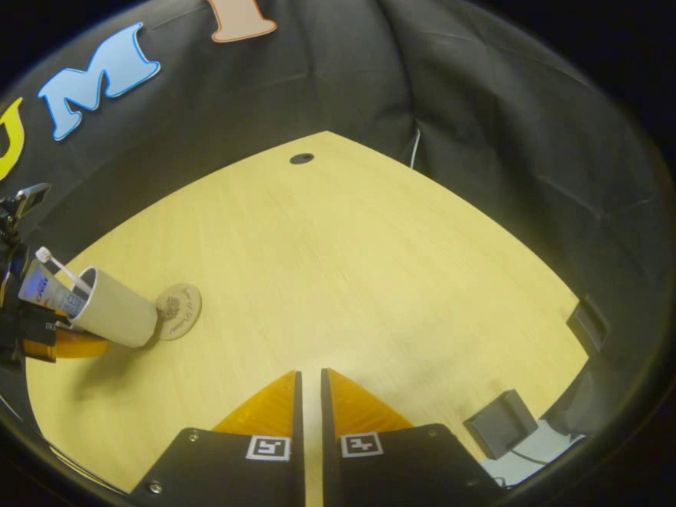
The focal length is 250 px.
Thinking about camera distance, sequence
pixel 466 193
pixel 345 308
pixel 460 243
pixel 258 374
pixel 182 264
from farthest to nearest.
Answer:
pixel 466 193 → pixel 182 264 → pixel 460 243 → pixel 345 308 → pixel 258 374

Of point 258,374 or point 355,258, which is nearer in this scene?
point 258,374

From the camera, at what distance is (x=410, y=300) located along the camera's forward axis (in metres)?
0.25

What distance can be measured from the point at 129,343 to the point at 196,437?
25.0 centimetres

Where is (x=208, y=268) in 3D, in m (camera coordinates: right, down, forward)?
(-0.187, 0.022, 0.320)

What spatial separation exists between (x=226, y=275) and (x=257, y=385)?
172 millimetres

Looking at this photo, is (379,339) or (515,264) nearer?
(379,339)

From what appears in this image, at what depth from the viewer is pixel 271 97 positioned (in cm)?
47.6

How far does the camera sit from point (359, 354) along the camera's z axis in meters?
0.21

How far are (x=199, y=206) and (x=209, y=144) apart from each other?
205 mm

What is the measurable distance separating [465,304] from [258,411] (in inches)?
9.14

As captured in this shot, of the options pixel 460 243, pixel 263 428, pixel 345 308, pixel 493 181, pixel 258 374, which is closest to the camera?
pixel 263 428

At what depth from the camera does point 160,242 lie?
385mm

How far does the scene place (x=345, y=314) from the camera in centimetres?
24.8

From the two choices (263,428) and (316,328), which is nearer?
(263,428)

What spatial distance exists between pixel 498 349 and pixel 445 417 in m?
0.09

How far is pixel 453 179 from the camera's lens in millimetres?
607

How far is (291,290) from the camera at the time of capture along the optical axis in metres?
0.28

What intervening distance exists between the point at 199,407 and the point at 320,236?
11.24 inches

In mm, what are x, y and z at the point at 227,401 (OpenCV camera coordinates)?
(-105, 167, 184)

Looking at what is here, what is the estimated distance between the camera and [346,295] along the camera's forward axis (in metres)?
0.27

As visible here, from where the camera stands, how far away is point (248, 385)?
19.8cm

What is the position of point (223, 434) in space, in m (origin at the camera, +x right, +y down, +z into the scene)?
(-0.038, 0.073, 0.057)
